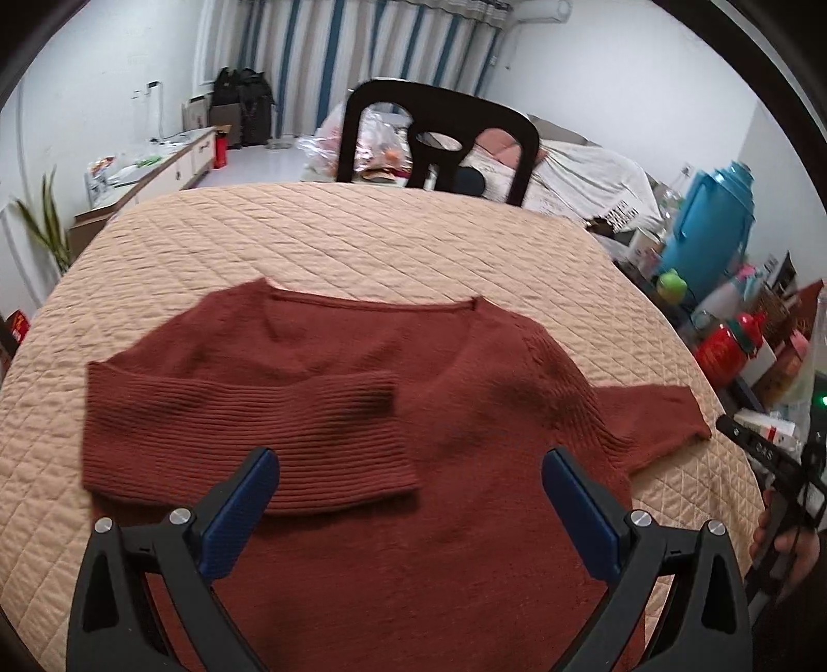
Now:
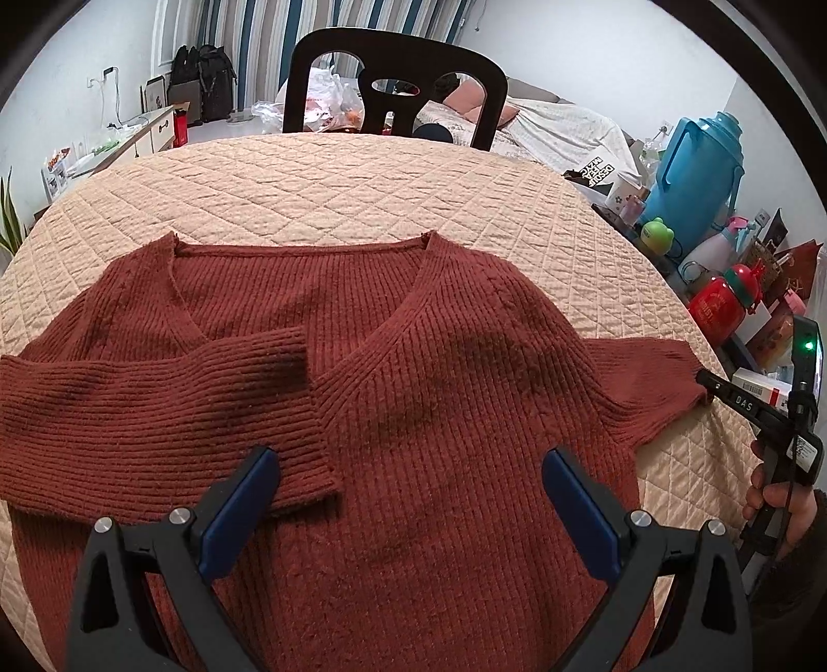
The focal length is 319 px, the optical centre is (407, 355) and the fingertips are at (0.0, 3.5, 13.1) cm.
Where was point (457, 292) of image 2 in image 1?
[500, 349]
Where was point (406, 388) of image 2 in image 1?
[462, 420]
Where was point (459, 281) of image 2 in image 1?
[501, 340]
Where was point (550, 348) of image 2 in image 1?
[567, 395]
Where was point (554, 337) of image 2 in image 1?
[570, 386]
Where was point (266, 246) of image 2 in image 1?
[347, 299]
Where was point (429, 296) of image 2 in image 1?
[479, 351]
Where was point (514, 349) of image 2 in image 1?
[540, 394]
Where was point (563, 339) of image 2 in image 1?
[577, 388]
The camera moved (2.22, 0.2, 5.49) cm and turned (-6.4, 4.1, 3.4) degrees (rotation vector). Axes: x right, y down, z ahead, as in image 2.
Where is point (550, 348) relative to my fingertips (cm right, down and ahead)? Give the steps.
Match in image 1: (567, 395)
Lens distortion: too large to triangulate
Depth by eye ~ 15.7 cm
Right of the camera ~ 7.5 cm
Down from the camera ~ -0.4 cm
From the fingertips = (right, down, depth) - fingertips = (7.5, -0.4, 15.7) - (0.0, 3.5, 13.1) = (7.5, -3.9, 2.6) cm
Is that point where the fingertips would close? no
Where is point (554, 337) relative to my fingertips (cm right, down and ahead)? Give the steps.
Match in image 1: (570, 386)
Lens distortion: too large to triangulate
Depth by eye ~ 16.0 cm
Right of the camera ~ 8.0 cm
Down from the camera ~ -1.0 cm
From the fingertips = (right, down, depth) - fingertips = (8.0, -1.0, 16.0) - (0.0, 3.5, 13.1) = (8.0, -4.5, 2.9) cm
Is that point where the fingertips would close? no
